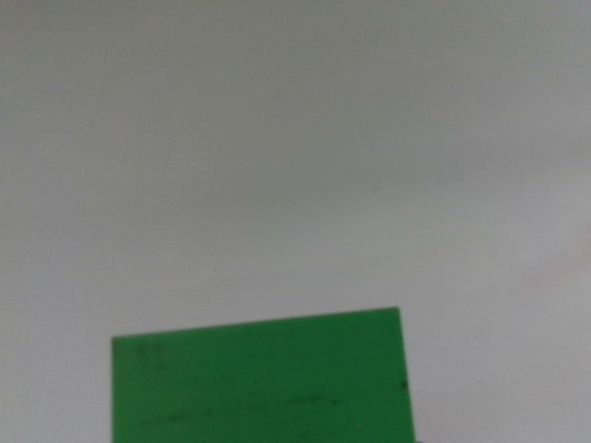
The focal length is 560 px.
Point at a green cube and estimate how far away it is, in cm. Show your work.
Location: (259, 378)
Edges: (112, 375), (406, 375)
Size in the image = 406 − 112 = 294 px
Physical size ≈ 6.0 cm
Distance from the camera = focal length × physical size ÷ size in the image = 560 × 6.0 ÷ 294 = 11.4 cm
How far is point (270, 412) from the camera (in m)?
0.10
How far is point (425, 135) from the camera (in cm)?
31.2
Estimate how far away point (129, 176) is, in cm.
31.9
